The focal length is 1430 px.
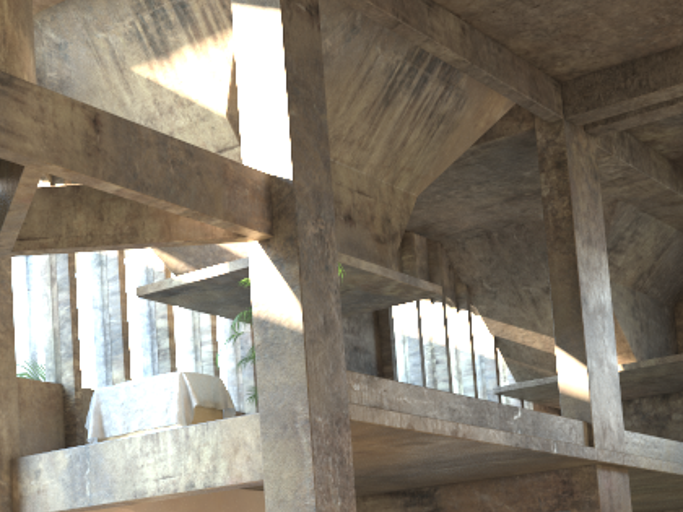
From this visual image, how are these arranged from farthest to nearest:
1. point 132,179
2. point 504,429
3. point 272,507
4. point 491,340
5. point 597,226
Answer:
point 491,340 > point 597,226 > point 504,429 > point 272,507 > point 132,179

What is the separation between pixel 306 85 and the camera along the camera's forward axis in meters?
15.1

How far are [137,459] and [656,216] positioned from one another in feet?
45.4

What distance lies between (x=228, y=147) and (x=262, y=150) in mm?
2605

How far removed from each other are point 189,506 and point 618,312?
11066 mm

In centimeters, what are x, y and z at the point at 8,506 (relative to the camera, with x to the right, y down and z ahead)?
(-392, 292, 1643)

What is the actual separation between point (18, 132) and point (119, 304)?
24.0ft

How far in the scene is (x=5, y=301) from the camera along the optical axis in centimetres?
1719

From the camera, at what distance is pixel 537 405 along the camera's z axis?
97.1 feet

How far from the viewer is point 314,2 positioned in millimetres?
15632

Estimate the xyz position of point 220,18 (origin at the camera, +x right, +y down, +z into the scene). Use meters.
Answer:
(-1.39, -2.64, 16.67)

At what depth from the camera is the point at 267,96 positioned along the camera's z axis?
49.0 feet

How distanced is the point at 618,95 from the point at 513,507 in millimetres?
5938

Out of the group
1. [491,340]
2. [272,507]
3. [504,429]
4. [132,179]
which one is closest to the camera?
[132,179]

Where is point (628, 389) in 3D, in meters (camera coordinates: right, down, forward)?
(5.55, 2.62, 28.33)

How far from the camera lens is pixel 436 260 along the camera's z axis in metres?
26.7

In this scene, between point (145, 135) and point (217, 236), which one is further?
point (217, 236)

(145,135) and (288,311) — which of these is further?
(288,311)

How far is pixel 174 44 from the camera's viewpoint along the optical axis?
56.0ft

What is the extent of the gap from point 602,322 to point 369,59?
544cm

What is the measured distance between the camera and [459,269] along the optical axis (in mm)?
27271

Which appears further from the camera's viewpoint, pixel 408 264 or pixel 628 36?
pixel 408 264

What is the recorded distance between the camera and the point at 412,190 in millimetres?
20692
